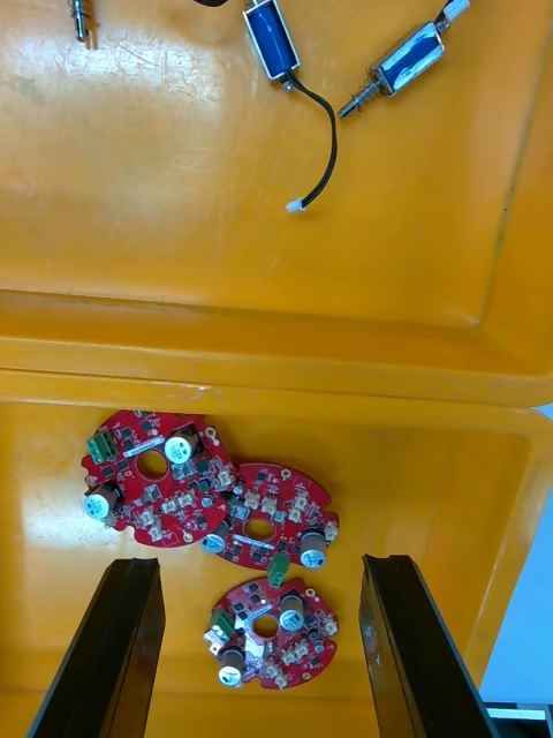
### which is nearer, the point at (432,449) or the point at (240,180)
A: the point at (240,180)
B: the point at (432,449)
A

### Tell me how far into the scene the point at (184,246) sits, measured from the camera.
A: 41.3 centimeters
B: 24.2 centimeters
B

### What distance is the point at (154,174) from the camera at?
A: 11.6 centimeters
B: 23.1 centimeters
B

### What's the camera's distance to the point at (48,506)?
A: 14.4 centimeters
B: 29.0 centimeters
B

